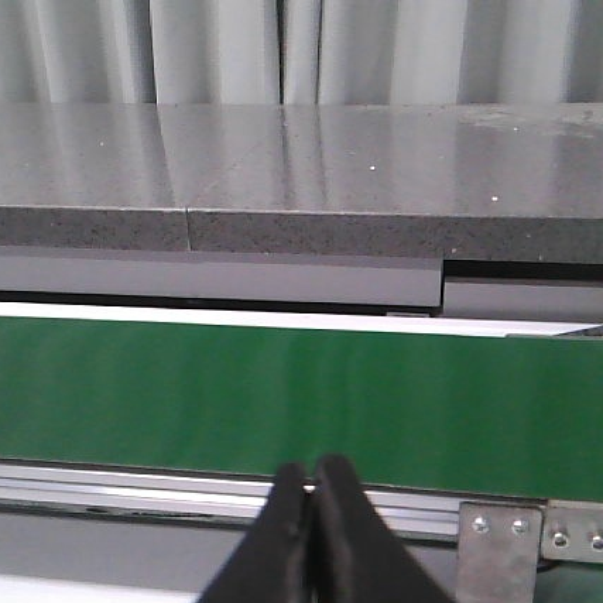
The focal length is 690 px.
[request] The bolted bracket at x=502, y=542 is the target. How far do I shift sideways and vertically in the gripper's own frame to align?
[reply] Move the gripper 7.9 centimeters to the right and 12.2 centimeters down.
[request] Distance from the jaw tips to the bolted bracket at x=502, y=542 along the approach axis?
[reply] Roughly 14.9 centimeters ahead of the tips.
